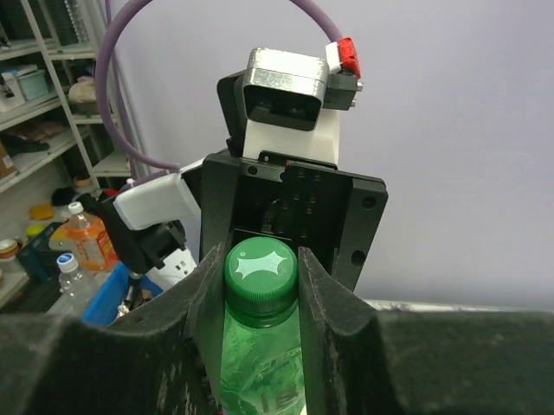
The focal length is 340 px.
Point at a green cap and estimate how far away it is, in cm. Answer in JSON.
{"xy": [260, 265], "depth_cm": 13.0}
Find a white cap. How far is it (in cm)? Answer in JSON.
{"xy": [67, 264], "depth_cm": 65.5}
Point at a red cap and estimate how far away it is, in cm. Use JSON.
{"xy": [347, 51], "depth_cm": 17.8}
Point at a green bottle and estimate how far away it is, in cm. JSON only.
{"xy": [262, 375], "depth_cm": 14.9}
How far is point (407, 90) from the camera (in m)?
0.563
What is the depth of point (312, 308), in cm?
8.2
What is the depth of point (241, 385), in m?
0.152
